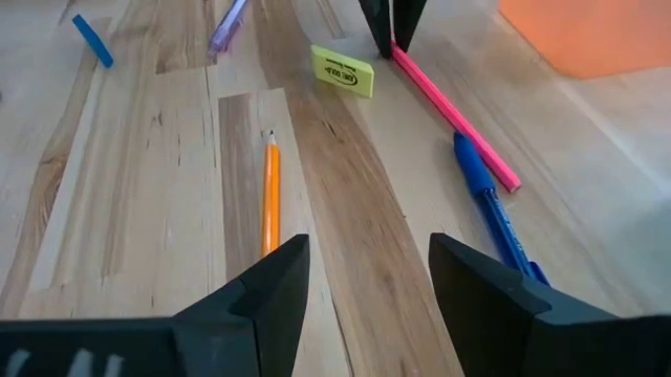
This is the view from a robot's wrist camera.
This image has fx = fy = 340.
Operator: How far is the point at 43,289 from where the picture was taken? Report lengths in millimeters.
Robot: around 151 millimeters
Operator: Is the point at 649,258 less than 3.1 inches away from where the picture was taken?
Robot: no
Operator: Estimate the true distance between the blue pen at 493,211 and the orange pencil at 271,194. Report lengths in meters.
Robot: around 0.111 meters
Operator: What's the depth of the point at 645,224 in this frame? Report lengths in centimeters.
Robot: around 16.4 centimeters
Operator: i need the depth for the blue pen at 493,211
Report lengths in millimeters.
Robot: around 165 millimeters
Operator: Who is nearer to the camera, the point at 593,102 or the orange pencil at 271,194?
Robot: the orange pencil at 271,194
